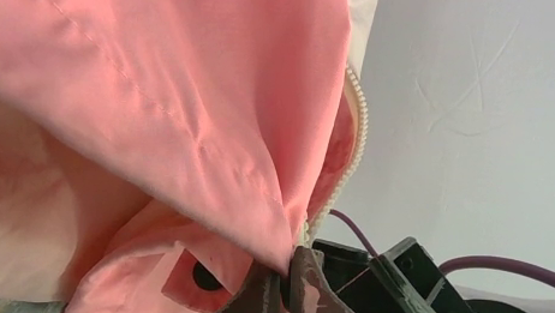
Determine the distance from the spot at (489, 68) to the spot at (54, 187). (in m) 0.692
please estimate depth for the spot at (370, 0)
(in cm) 55.9
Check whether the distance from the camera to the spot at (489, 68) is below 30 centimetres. No
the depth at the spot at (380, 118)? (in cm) 78.9
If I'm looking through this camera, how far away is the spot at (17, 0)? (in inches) 4.3
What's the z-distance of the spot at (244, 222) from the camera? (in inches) 5.0
